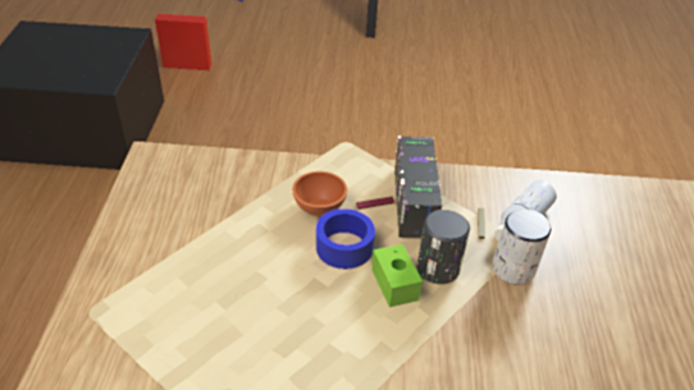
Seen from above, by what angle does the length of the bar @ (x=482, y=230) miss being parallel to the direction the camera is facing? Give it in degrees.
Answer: 5 deg
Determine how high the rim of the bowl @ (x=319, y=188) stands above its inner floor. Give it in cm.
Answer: 4.4 cm
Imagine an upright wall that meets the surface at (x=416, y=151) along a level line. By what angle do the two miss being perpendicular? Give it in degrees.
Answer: 0 deg
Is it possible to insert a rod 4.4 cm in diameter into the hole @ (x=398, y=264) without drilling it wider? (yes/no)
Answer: No
